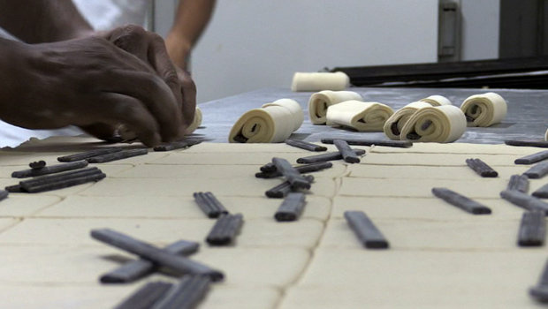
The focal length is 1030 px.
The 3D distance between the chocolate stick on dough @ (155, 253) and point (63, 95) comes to 27.7 centimeters.
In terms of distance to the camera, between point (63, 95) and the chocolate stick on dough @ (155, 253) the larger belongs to point (63, 95).
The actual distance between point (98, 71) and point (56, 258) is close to 26.6 centimeters.
